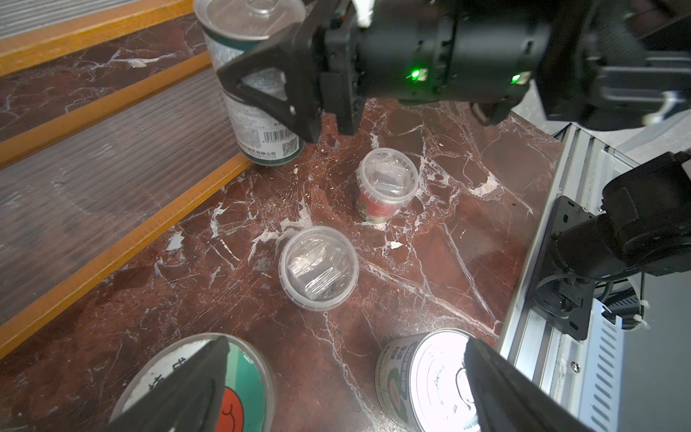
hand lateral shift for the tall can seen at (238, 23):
73 mm to the left
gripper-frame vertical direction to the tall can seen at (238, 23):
up
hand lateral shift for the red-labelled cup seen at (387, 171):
49 mm to the right
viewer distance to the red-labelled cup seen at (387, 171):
274 mm
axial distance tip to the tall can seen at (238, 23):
143 mm
